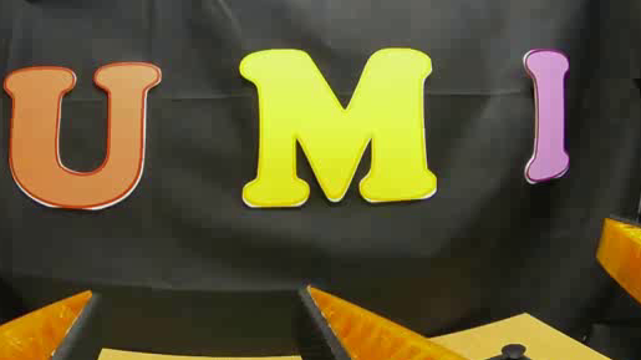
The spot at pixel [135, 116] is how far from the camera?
about 59.2 cm
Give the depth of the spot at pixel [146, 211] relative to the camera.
about 60.2 cm
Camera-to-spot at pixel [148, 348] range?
about 62.3 cm
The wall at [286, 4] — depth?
about 65.2 cm
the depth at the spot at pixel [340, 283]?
about 67.8 cm
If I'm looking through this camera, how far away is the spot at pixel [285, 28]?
about 65.2 cm
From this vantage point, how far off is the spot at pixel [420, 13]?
about 70.0 cm
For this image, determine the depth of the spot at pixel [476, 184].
about 69.8 cm
